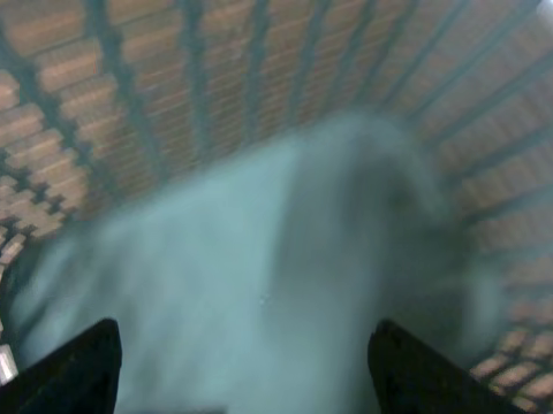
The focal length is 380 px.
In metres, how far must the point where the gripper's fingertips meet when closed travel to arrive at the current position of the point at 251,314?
0.208

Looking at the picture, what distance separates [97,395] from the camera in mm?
84

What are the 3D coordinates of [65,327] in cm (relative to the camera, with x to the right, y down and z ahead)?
(-15.8, 9.0, 26.5)

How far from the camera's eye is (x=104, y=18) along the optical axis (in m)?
0.141

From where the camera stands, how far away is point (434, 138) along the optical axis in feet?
1.116

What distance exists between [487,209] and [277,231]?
17.5 centimetres

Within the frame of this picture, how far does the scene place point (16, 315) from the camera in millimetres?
258

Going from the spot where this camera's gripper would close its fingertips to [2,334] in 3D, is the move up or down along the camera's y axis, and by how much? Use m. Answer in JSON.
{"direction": "down", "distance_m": 0.054}

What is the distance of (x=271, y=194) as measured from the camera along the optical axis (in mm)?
330

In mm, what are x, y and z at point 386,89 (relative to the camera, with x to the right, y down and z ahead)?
(95, -103, 334)

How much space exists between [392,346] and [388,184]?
0.937 feet

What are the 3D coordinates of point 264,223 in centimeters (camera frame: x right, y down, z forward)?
(-1.1, 1.4, 32.1)

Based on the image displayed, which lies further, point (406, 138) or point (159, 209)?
point (406, 138)

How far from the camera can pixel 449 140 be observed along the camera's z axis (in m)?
0.329

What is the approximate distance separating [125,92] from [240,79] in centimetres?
7.1

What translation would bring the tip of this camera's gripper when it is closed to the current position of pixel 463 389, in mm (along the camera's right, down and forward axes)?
(40, -4, -31)

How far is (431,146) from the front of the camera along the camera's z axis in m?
0.348

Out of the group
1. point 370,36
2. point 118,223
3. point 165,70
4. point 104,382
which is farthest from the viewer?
point 118,223

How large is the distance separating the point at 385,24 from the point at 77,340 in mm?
263

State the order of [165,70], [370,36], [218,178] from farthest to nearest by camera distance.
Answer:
[218,178], [370,36], [165,70]

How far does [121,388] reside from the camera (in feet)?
0.861

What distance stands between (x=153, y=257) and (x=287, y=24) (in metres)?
0.195

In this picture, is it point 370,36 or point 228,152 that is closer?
point 370,36

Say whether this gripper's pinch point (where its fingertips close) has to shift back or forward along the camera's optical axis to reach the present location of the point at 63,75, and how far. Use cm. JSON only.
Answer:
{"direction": "forward", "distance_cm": 5.7}

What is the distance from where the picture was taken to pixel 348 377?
0.298 meters

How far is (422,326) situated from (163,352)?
0.214 metres
